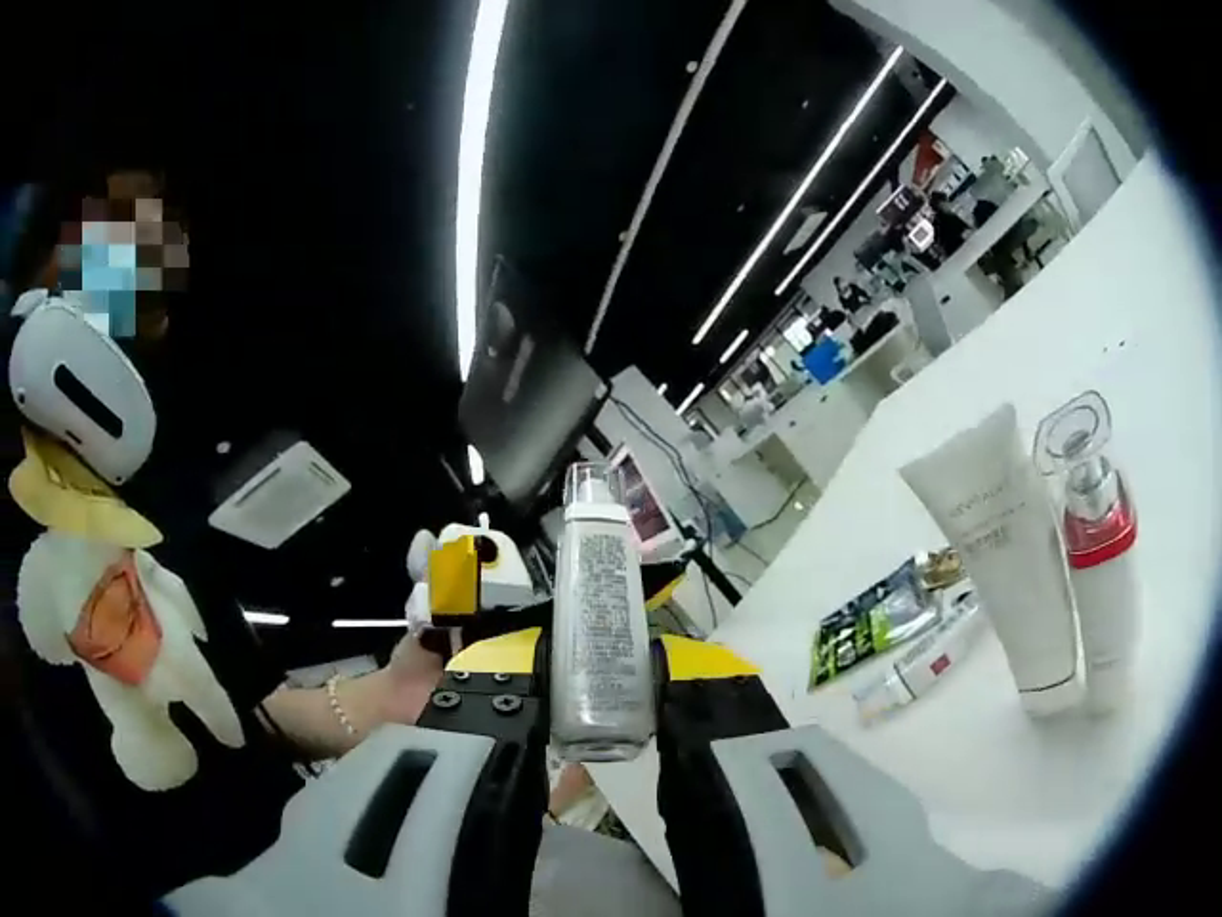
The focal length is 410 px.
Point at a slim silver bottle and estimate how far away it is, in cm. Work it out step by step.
Location: (596, 602)
Edges: (552, 612), (644, 612)
Apparent size = 644 - 552 = 92 px
Actual size: about 2.6 cm
Distance from the camera = focal length * actual size / apparent size = 410 * 2.6 / 92 = 11.6 cm
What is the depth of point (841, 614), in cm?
38.2
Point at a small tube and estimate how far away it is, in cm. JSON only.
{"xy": [917, 669], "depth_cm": 19.4}
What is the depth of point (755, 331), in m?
5.564
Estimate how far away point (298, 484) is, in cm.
219.6
